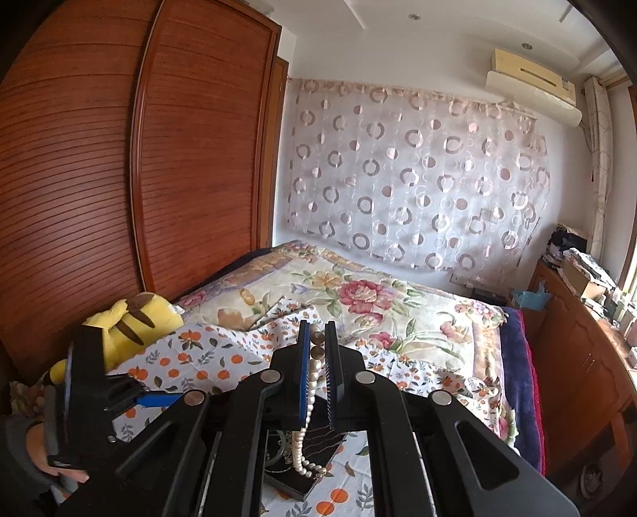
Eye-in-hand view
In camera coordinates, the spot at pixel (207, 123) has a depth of 82.8cm.
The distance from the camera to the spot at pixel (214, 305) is 84.2cm.
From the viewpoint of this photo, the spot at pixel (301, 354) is 9.2cm away.
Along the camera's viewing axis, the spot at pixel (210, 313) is 80.5cm out.
